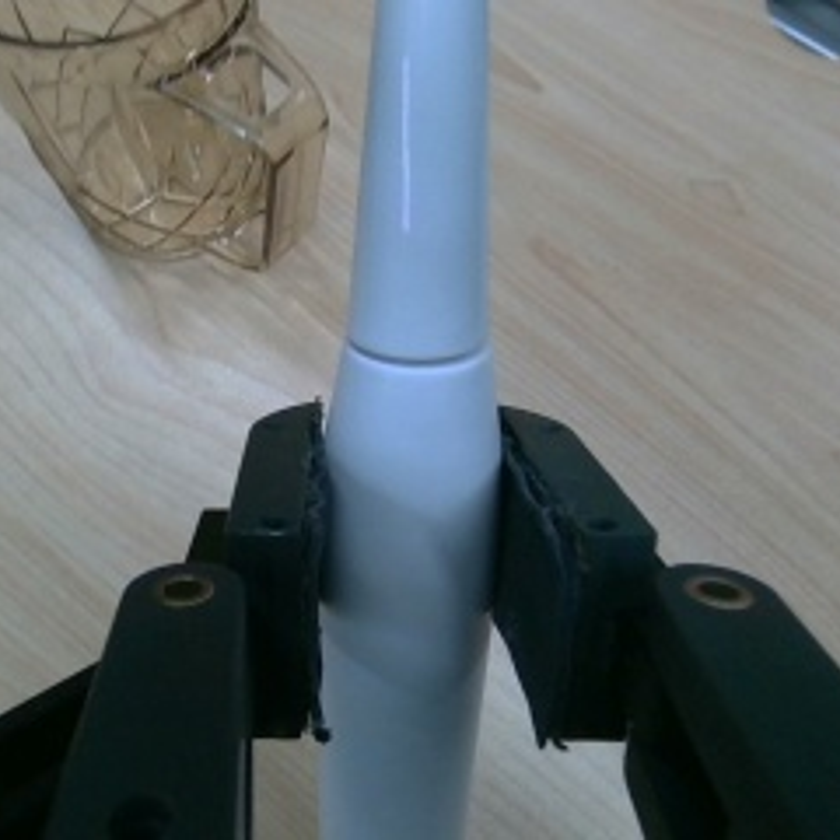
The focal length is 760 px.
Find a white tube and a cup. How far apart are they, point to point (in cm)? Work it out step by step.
White tube: pixel (414, 418), depth ~ 8.3 cm
Cup: pixel (162, 99), depth ~ 17.7 cm
Offset across the image ~ 8.9 cm
Depth offset = 17.7 - 8.3 = 9.4 cm
Straight-line distance = sqrt(offset across the image**2 + depth offset**2) = sqrt(8.9**2 + 9.4**2) = 12.9 cm
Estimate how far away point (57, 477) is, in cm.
23.8
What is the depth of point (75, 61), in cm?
16.4
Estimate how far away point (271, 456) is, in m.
0.089
